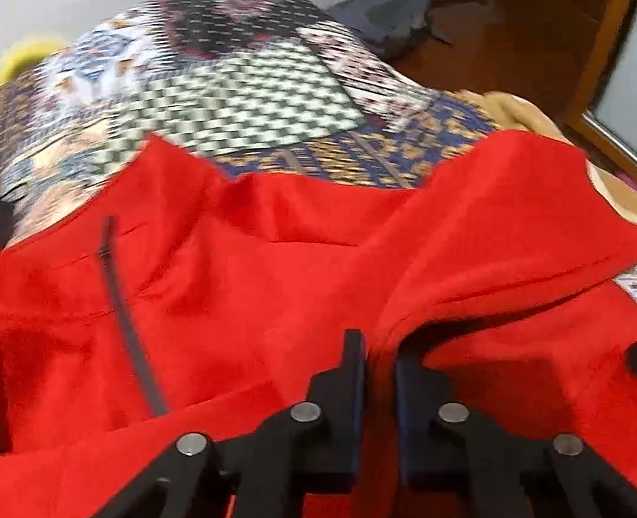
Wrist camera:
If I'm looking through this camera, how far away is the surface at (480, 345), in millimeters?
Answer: 125 mm
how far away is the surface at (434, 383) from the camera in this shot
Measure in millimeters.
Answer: 89 mm
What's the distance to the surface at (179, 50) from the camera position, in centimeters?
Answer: 39.9 cm
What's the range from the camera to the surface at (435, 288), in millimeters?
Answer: 126 mm
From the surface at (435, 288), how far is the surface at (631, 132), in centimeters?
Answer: 122.1 cm
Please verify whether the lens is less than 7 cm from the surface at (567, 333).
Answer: no
